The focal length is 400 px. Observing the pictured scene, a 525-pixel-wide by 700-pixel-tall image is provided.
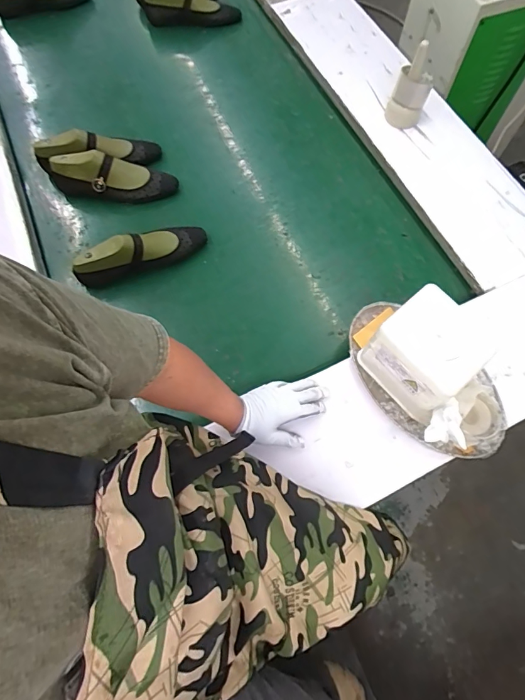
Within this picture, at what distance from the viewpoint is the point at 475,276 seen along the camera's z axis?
33.34 inches

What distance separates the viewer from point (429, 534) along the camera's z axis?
54.16 inches

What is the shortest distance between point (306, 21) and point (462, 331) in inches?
45.97

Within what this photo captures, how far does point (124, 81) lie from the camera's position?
47.11 inches

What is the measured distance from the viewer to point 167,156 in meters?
1.042

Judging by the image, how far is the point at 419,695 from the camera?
1.245m

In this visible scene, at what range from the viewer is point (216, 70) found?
1181 millimetres

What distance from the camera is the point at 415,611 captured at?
129.2 cm

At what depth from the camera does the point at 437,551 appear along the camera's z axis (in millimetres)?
1356

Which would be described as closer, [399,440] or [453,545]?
[399,440]

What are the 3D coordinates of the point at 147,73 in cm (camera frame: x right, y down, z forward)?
(-35.9, -87.9, 121.6)

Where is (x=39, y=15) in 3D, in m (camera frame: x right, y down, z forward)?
(-0.772, -1.175, 1.349)

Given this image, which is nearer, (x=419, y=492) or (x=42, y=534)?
(x=42, y=534)

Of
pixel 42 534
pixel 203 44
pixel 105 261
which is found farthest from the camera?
pixel 203 44

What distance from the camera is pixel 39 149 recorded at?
972 millimetres

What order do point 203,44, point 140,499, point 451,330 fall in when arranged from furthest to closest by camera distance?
point 203,44
point 451,330
point 140,499

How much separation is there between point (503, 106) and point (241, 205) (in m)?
1.160

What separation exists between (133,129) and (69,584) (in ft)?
3.739

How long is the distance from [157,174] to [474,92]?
1.136 metres

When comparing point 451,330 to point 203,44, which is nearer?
point 451,330

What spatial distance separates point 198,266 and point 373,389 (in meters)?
0.474

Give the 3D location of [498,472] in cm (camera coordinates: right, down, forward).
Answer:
(83.0, 41.7, 140.1)

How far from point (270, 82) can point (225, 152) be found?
0.306 m
